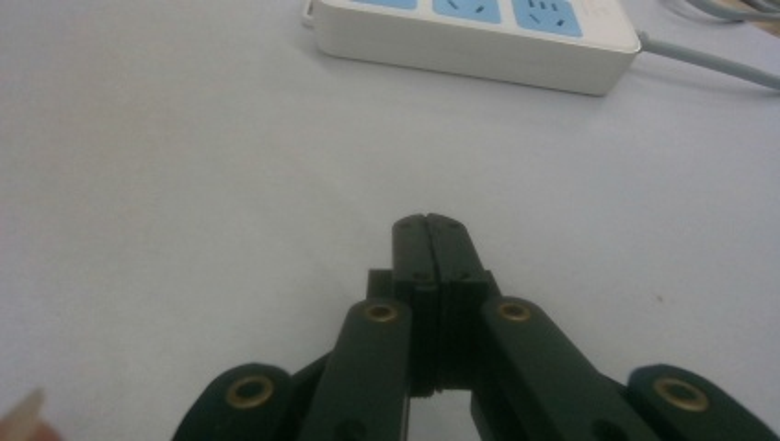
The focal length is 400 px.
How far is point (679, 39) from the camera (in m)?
0.273
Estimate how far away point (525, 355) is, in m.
0.060
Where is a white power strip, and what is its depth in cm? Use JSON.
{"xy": [562, 45], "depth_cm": 19.5}
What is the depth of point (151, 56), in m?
0.190
